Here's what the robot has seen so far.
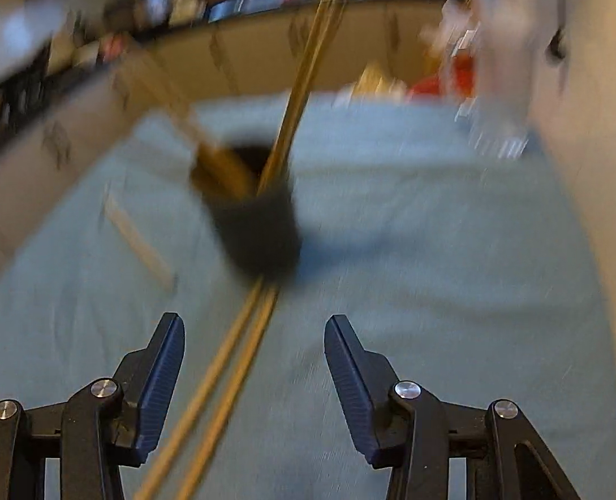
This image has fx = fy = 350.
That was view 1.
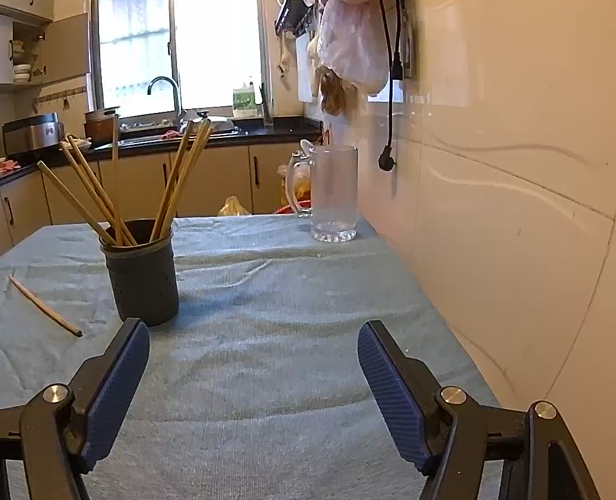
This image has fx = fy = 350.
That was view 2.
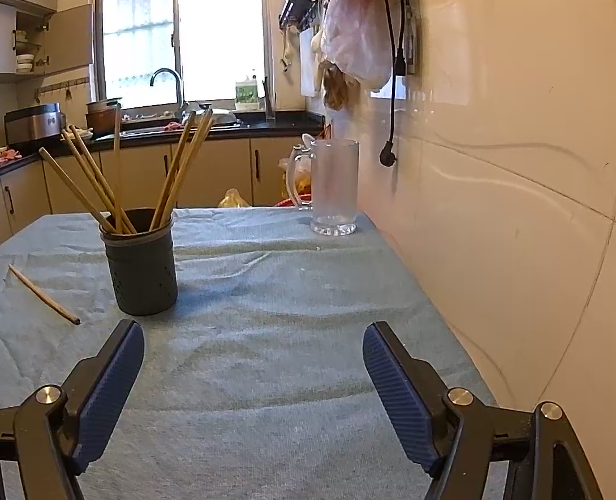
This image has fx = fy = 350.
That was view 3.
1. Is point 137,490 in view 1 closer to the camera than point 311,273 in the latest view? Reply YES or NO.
YES
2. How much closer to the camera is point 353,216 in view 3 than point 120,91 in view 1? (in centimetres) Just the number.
62.8
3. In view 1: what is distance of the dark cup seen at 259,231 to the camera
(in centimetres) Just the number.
26.5
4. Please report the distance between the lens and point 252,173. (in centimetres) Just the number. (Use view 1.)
28.8
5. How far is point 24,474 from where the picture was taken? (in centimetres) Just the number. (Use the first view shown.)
4.5
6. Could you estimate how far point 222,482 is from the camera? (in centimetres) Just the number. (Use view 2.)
19.2
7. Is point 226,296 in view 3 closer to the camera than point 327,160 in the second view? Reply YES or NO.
YES
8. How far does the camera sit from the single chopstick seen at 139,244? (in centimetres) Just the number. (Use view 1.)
35.7
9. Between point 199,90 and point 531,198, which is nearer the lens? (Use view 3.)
point 531,198
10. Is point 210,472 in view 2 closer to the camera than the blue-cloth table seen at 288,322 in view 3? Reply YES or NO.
YES
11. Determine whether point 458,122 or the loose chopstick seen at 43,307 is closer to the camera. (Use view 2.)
loose chopstick seen at 43,307
